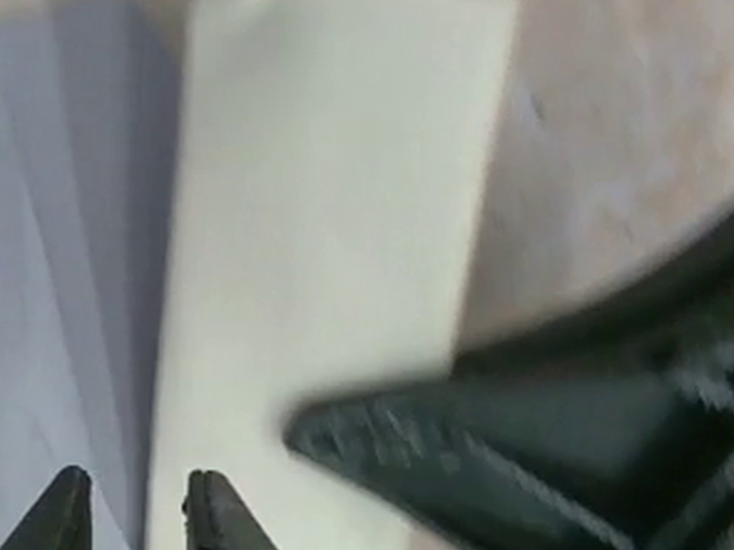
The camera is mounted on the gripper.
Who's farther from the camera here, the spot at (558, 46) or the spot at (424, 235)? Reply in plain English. It would be the spot at (558, 46).
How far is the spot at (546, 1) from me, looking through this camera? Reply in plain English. About 34.4 centimetres.
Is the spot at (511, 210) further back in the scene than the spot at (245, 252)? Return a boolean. True
